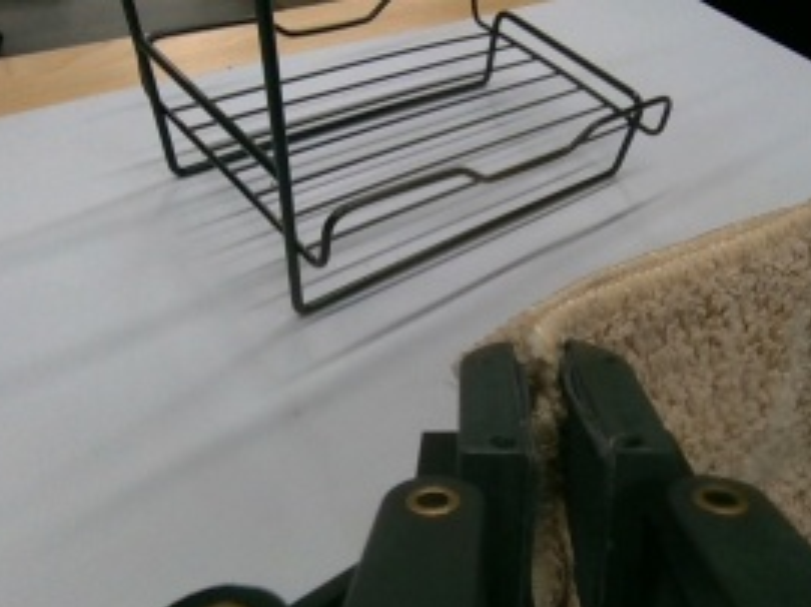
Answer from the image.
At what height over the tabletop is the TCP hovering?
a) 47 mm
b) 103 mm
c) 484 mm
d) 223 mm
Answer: b
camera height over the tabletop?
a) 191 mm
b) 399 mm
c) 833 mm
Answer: a
